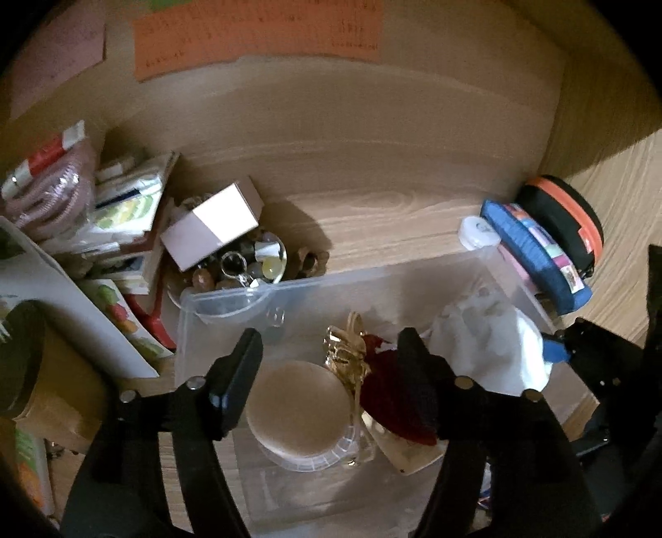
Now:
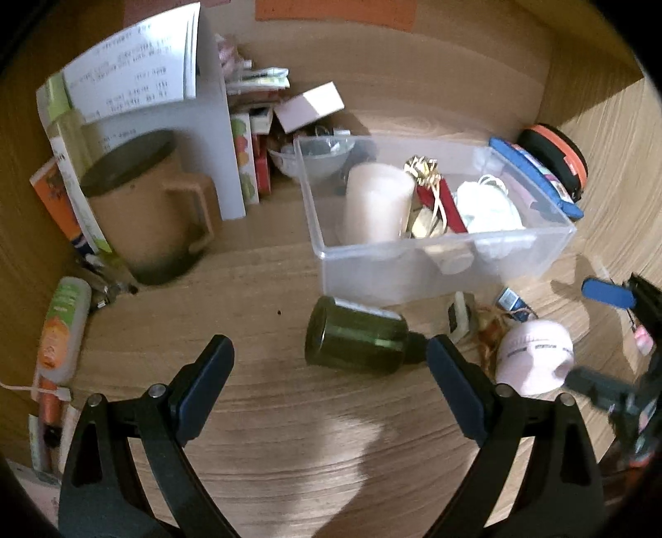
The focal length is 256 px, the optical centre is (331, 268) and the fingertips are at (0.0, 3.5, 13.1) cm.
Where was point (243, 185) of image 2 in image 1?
[142, 347]
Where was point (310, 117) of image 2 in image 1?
[211, 247]
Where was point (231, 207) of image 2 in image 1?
[138, 369]
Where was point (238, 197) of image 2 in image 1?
[139, 359]
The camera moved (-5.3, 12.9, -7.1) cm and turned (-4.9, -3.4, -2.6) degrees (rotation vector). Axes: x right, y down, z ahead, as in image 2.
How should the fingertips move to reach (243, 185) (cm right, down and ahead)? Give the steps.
Match in image 1: (142, 347)
Lens distortion: too large to triangulate
Depth ≈ 24.5 cm
Right of the camera ≈ -9.1 cm
Down from the camera ≈ -8.7 cm
From the fingertips = (right, down, depth) − fingertips = (-9.1, -8.7, 24.5) − (0.0, 3.5, 13.1) = (-9.1, -12.2, 11.4) cm
Between the fingers? no
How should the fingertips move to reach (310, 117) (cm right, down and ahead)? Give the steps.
Match in image 1: (211, 247)
Lens distortion: too large to triangulate
Depth ≈ 24.0 cm
Right of the camera ≈ -2.2 cm
Down from the camera ≈ -16.2 cm
From the fingertips = (right, down, depth) − fingertips = (-2.2, -16.2, 24.0) − (0.0, 3.5, 13.1) = (-2.2, -19.7, 10.9) cm
Between the fingers? no
